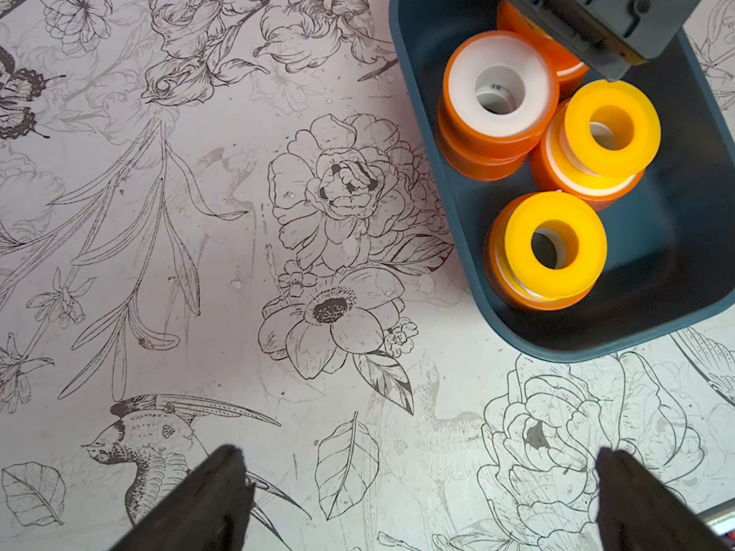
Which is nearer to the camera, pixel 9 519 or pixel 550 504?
pixel 550 504

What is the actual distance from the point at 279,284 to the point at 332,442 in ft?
0.336

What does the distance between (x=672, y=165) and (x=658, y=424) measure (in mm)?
157

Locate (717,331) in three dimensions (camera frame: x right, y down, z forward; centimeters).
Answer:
(23.4, 3.5, 25.9)

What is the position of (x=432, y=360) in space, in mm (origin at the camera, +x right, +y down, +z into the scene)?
(45, 51, 284)

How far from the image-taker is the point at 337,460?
0.287 m

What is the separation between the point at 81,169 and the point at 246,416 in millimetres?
205

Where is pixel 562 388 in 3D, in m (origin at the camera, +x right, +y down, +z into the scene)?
(0.128, 0.069, 0.271)

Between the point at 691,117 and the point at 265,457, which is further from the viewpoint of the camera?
the point at 265,457

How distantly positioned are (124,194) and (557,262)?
11.94 inches

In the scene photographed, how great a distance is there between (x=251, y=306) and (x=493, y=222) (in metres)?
0.173

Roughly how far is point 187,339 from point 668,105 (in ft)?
1.131

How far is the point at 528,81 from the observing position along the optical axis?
0.791 feet

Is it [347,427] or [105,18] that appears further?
[105,18]

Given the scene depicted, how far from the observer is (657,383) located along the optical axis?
262 mm

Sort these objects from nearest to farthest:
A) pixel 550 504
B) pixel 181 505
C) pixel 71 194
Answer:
1. pixel 181 505
2. pixel 550 504
3. pixel 71 194

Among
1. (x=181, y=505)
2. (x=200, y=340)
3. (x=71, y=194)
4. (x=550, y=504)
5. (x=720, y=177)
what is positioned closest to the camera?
(x=181, y=505)

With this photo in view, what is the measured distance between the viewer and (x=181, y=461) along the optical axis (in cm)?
30.1

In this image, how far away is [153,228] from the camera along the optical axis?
1.052ft

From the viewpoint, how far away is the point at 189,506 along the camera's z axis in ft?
0.264

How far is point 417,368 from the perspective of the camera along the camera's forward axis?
0.285 m

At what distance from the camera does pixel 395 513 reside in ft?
0.914

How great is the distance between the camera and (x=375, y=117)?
0.307m
